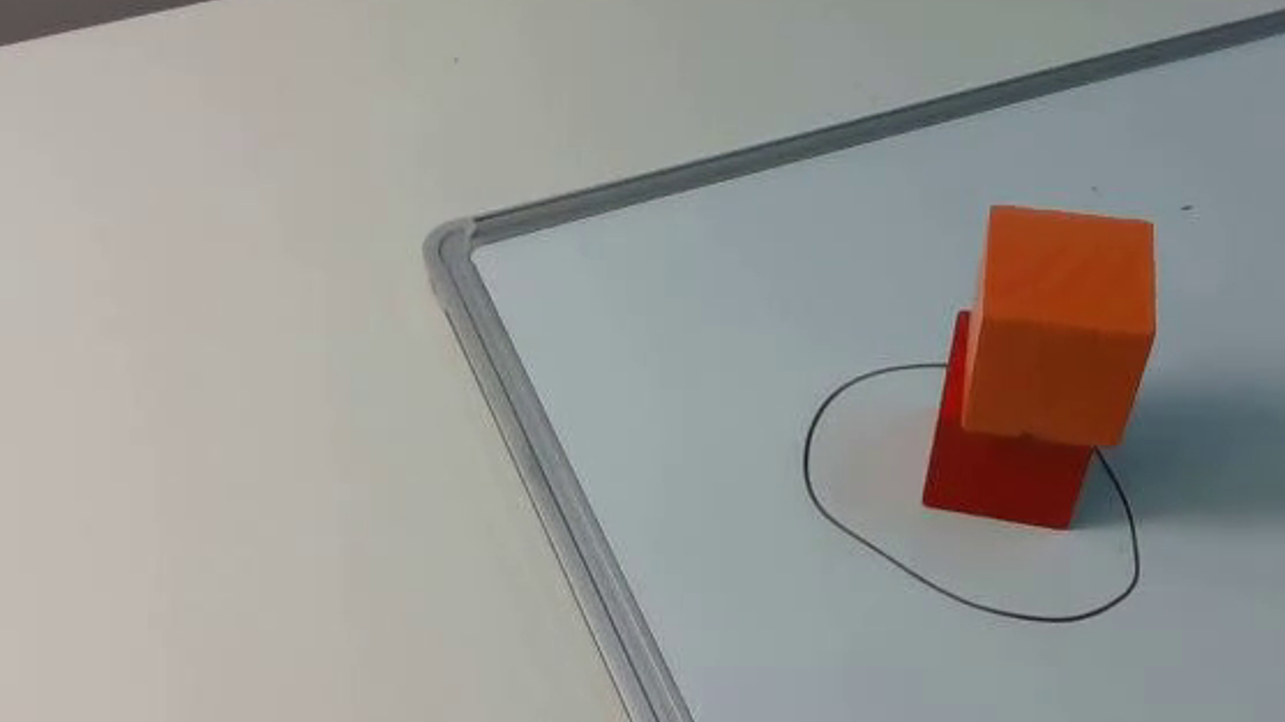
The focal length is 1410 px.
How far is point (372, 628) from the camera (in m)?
0.465
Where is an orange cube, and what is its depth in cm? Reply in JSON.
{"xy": [1064, 310], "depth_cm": 41.1}
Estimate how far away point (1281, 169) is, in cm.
61.8
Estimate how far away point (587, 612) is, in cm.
46.8
